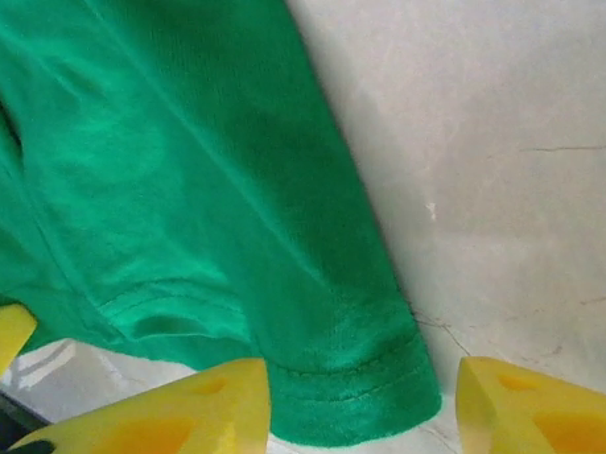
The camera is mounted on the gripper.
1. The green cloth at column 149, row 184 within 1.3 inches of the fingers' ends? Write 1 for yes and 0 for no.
0
